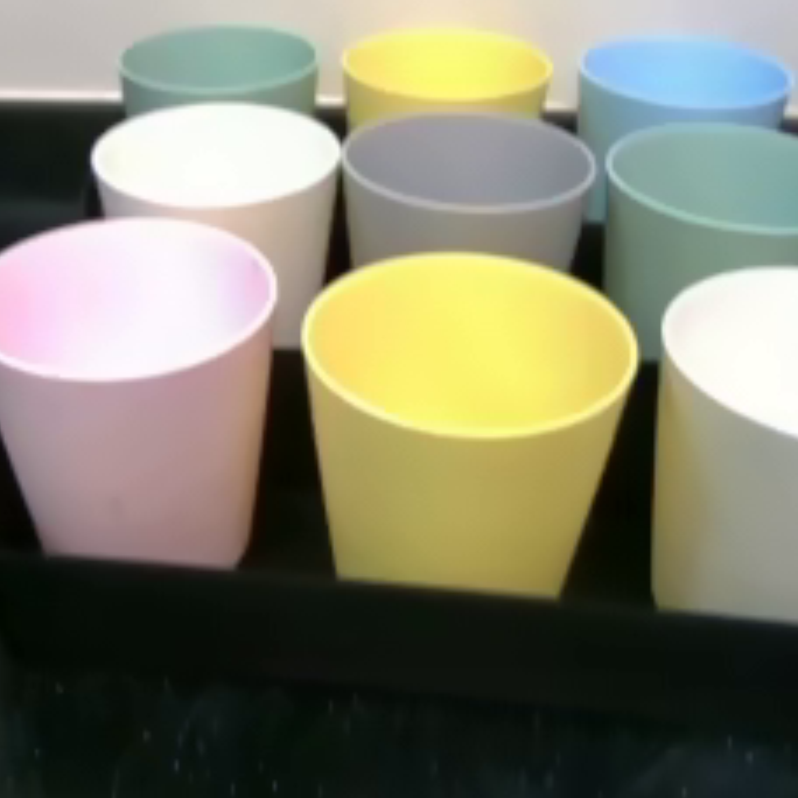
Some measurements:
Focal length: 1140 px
Pick the nearer of the black tray at [92, 614] and the pink cup at [113, 306].
The black tray.
Across, is the yellow cup at [474, 355] bigger than 17 cm?
No.
What is the distance between the camera and the yellow cup at [474, 355]?
32.4 cm.
